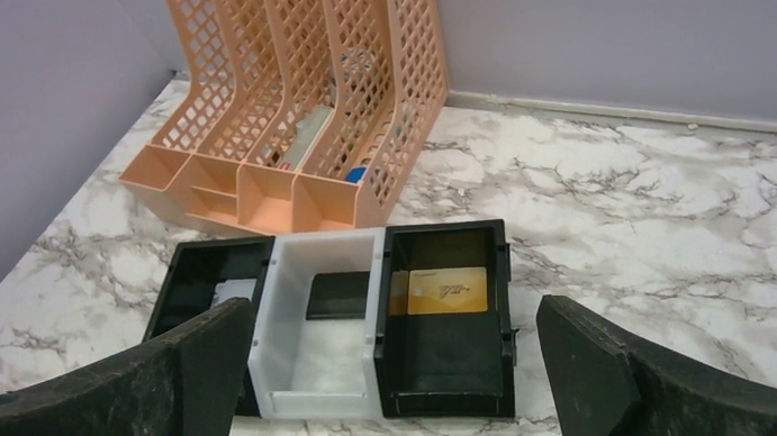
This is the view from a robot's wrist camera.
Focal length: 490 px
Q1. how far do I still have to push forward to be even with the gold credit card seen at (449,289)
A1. Estimated 221 mm.

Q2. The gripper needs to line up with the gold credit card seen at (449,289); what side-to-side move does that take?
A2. Around 43 mm right.

